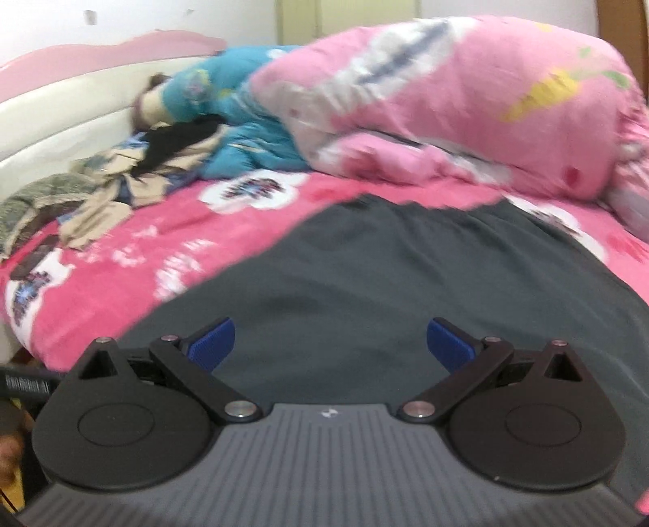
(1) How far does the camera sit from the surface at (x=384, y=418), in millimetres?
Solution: 56 millimetres or so.
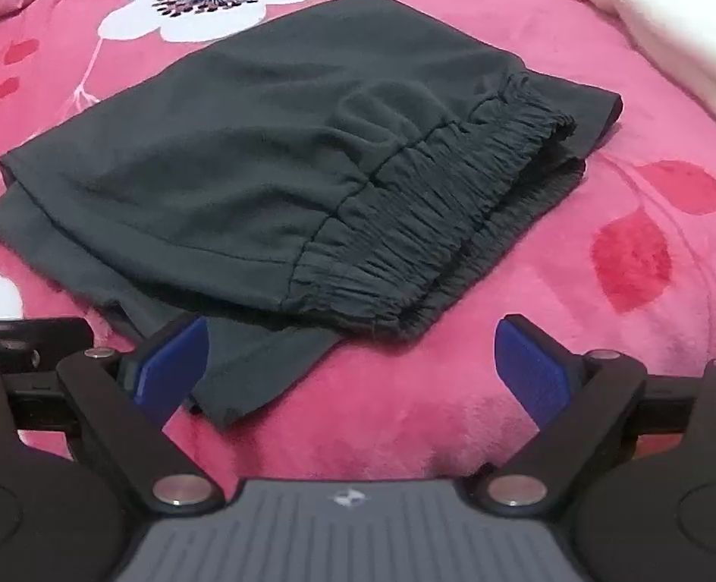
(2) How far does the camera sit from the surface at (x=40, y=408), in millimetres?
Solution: 82 millimetres or so.
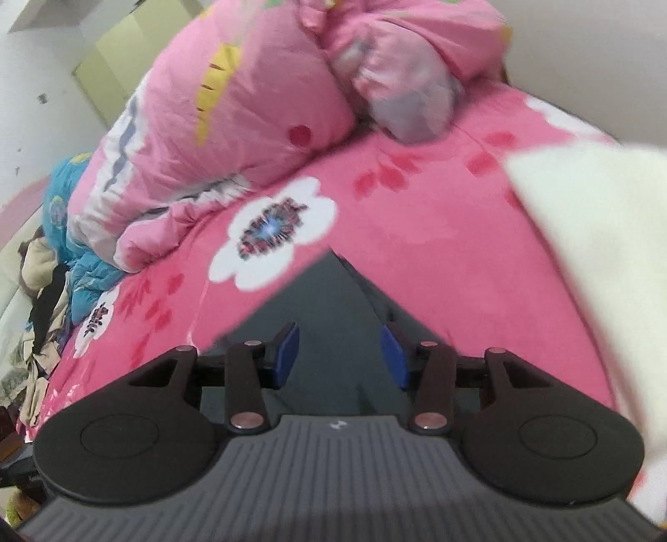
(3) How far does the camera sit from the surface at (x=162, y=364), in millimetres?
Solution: 79 millimetres or so.
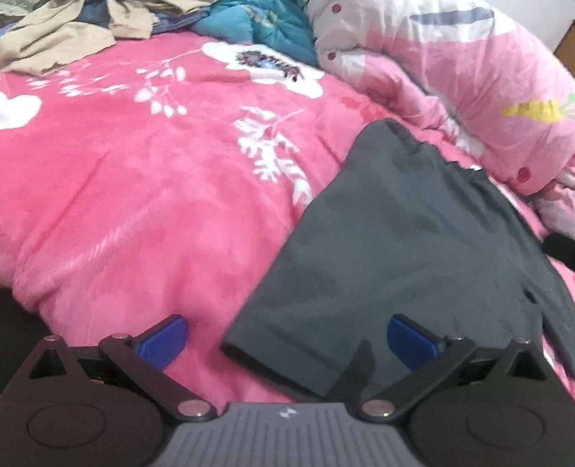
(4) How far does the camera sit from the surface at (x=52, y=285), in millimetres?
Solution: 106 millimetres or so.
